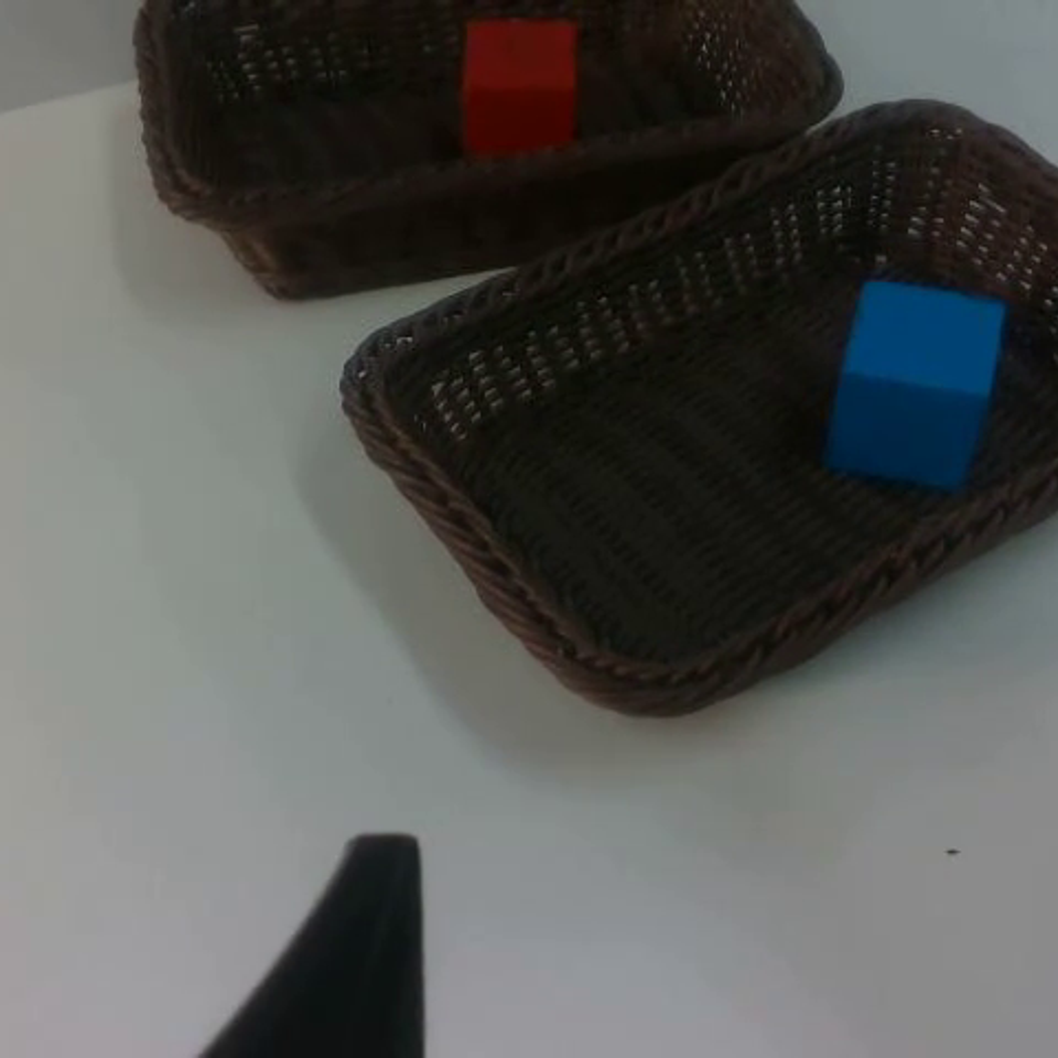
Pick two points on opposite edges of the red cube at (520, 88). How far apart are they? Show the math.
Actual size ≈ 4.8 cm
Endpoints: (463, 88), (576, 88)
Apparent size = 576 - 463 = 113 px
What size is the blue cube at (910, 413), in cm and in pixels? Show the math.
Actual size ≈ 6.9 cm
Endpoints: (897, 480), (935, 289)
Apparent size = √((935 - 897)² + (480 - 289)²) = 195 px
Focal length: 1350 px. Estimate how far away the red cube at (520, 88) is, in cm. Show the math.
Depth = focal length × actual size / apparent size = 1350 × 4.8 / 113 = 57.3 cm
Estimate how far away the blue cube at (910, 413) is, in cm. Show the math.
Depth = focal length × actual size / apparent size = 1350 × 6.9 / 195 = 47.8 cm
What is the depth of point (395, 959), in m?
0.092
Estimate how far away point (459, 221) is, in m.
0.571
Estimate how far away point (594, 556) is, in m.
0.486
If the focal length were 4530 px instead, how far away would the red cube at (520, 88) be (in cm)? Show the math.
Depth = focal length × actual size / apparent size = 4530 × 4.8 / 113 = 192.4 cm
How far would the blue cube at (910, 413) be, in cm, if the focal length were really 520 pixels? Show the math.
Depth = focal length × actual size / apparent size = 520 × 6.9 / 195 = 18.4 cm
